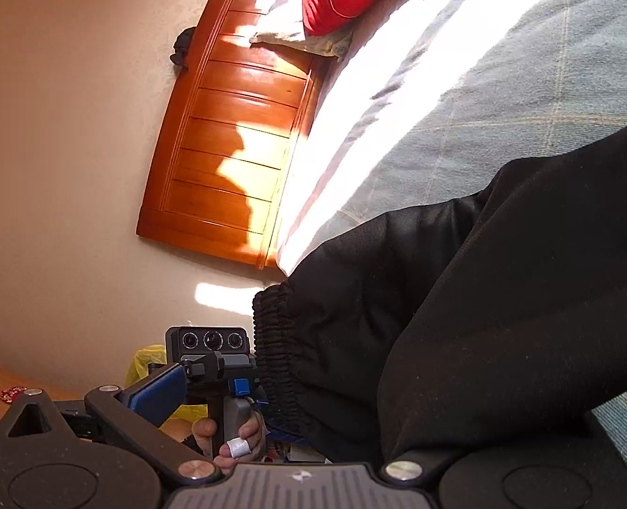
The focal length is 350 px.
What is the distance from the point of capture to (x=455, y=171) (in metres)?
0.315

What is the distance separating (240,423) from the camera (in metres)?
0.295

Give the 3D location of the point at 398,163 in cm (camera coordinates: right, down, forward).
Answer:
(11.1, -12.0, 44.3)

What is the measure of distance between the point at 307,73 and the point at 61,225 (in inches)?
45.34

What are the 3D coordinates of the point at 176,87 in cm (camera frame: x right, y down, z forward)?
(-51.6, -65.4, 117.4)

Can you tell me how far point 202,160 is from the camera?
4.012 ft

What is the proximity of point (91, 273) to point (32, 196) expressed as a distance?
450 mm

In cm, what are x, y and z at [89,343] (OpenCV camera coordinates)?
(-97.4, 36.8, 126.9)

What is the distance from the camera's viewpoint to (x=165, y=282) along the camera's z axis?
1319 millimetres

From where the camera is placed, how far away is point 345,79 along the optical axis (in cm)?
86.9

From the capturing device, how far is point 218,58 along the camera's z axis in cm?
116.4

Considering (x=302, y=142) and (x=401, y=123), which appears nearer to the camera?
(x=401, y=123)

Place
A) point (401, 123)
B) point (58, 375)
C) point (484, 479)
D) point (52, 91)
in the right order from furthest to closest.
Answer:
point (58, 375) > point (52, 91) > point (401, 123) > point (484, 479)

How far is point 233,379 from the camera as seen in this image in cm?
29.9

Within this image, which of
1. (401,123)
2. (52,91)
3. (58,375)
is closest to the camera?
(401,123)

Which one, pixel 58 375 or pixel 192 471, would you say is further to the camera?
pixel 58 375

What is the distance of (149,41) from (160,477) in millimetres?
1558

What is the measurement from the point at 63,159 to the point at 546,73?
1.545m

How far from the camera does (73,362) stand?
4.124 ft

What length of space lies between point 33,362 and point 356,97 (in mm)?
1698

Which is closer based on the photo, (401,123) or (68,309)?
(401,123)

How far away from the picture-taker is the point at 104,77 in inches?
44.27

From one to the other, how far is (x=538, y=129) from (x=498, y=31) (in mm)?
153
